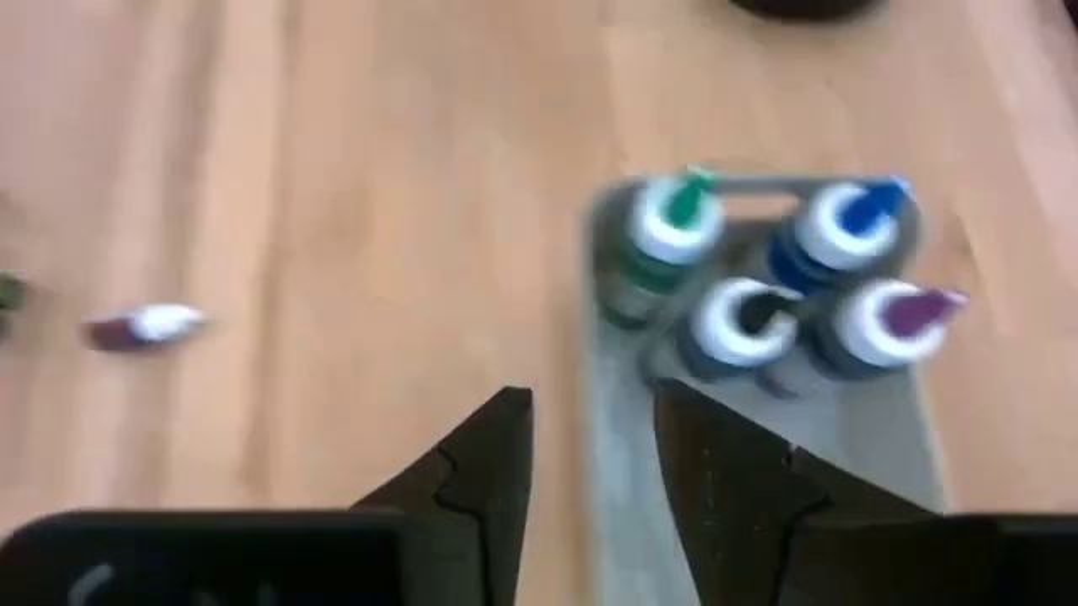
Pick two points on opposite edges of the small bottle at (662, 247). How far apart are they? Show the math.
Real size ≈ 2.7 cm
Endpoints: (628, 230), (695, 263)
Size in pixels = √((695 - 628)² + (263 - 230)²) = 75 px
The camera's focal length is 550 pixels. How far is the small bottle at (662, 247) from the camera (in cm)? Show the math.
Depth = focal length · real size / size in pixels = 550 · 2.7 / 75 = 19.8 cm
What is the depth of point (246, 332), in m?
0.28
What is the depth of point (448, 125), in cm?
31.4
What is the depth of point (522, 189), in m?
0.30
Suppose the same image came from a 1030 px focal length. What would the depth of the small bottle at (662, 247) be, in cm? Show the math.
Depth = focal length · real size / size in pixels = 1030 · 2.7 / 75 = 37.1 cm
